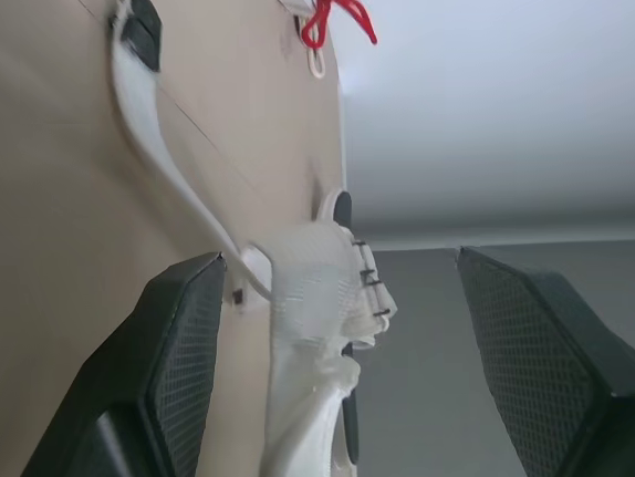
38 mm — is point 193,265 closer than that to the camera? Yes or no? no
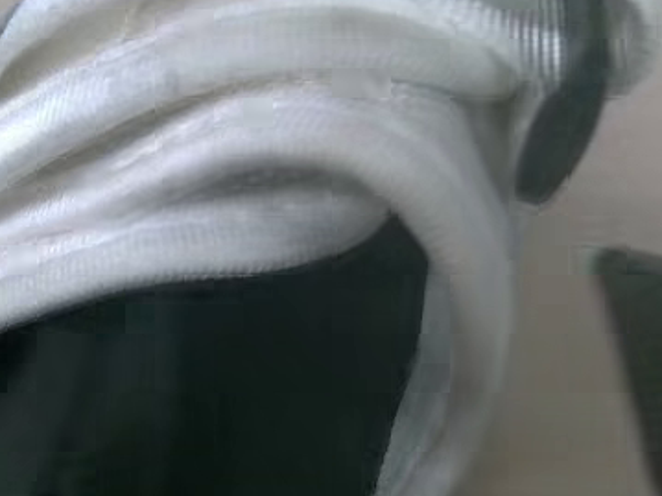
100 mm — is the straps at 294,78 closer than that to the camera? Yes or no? yes
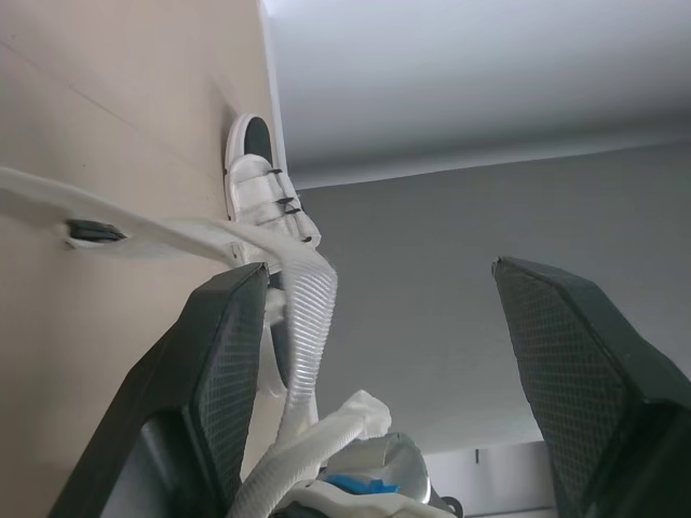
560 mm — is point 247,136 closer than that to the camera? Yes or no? yes
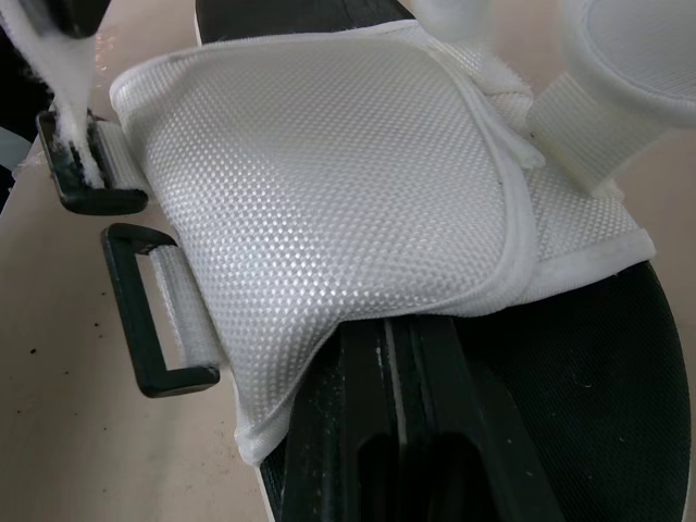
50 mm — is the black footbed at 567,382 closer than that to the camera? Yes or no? no
